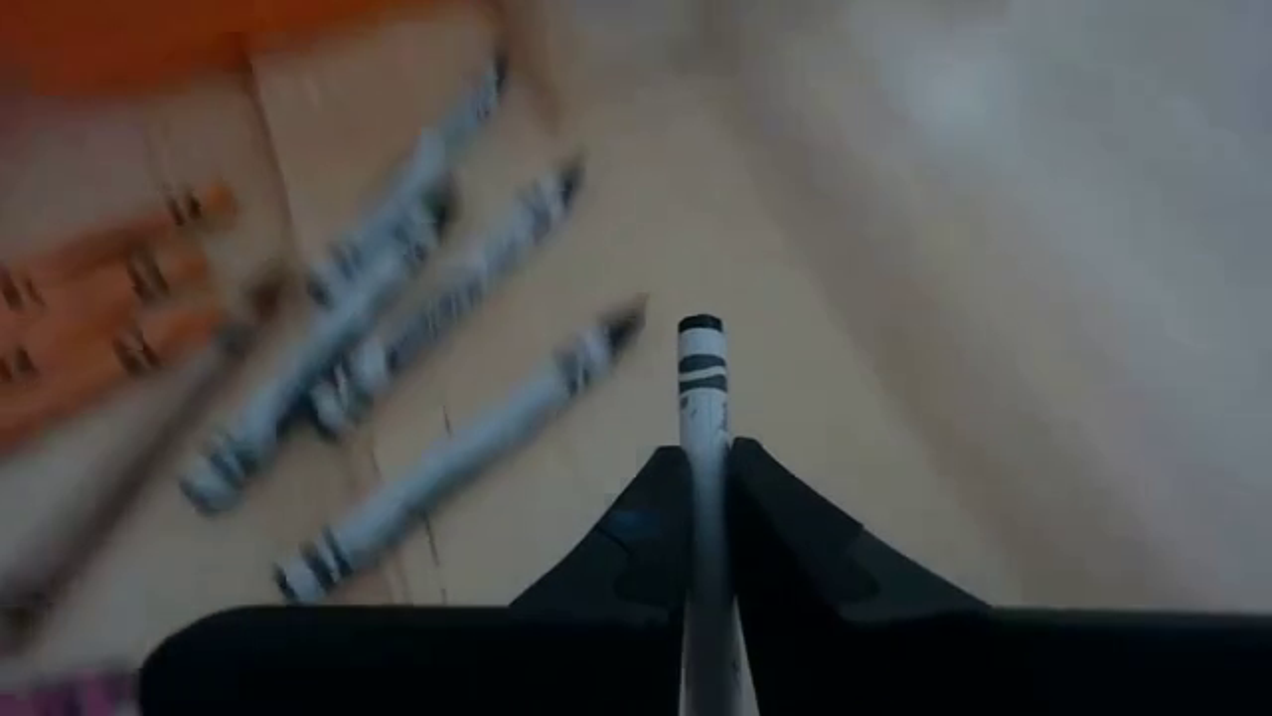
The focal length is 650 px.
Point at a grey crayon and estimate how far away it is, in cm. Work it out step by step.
Pixel: (350, 545)
Endpoints: (287, 595), (642, 320)
Apparent size = √((642 − 287)² + (595 − 320)²) = 449 px
Real size ≈ 9.1 cm
Depth = focal length × real size ÷ apparent size = 650 × 9.1 ÷ 449 = 13.2 cm
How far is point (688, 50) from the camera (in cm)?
19.3
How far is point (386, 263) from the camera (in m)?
0.151
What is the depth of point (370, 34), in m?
0.196
